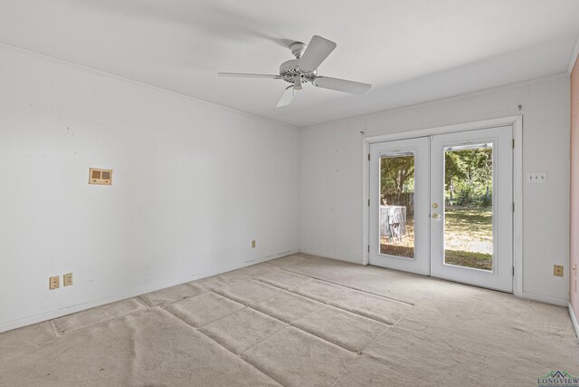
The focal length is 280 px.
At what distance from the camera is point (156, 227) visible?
3.38 m

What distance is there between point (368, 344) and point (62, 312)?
286 centimetres

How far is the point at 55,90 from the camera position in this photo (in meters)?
2.62

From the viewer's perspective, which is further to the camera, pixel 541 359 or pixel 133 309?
pixel 133 309

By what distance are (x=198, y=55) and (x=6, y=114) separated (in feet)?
5.60

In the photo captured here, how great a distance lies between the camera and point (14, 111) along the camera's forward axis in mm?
2404

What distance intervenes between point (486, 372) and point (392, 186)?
272 cm

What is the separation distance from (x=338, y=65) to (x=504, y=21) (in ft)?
4.20

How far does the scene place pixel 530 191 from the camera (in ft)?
10.1

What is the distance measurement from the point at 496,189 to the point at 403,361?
2467mm

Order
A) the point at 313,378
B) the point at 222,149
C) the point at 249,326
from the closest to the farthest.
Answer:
the point at 313,378 < the point at 249,326 < the point at 222,149

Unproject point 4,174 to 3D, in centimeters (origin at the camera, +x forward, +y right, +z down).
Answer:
(236, -244, -16)

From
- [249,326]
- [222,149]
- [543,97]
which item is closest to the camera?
[249,326]

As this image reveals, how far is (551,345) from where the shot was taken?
217 cm

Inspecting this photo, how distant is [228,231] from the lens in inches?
165

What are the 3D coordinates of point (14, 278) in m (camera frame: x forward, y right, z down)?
(2.41, -2.41, 0.75)

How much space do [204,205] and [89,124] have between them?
63.8 inches

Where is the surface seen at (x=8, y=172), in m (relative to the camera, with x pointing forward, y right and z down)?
(2.38, -2.43, -0.18)

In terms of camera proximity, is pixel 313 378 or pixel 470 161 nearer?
pixel 313 378

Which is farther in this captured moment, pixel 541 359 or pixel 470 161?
pixel 470 161

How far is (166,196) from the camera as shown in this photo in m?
3.47

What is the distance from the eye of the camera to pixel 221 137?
4.08 m

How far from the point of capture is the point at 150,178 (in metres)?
3.32
